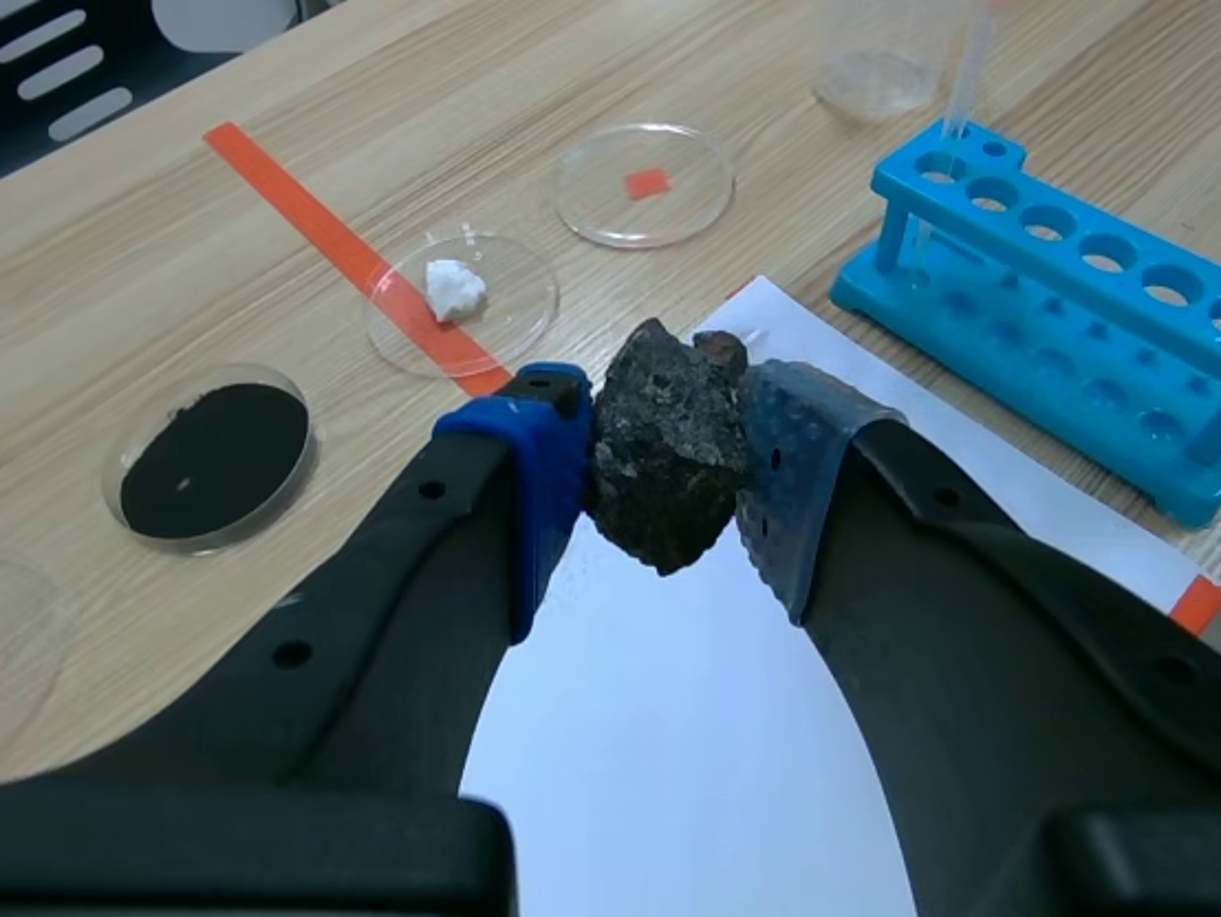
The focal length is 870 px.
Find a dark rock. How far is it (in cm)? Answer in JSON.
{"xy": [668, 439], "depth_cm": 11.4}
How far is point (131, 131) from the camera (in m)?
0.53
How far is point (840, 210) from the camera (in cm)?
41.9
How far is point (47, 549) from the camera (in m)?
0.35
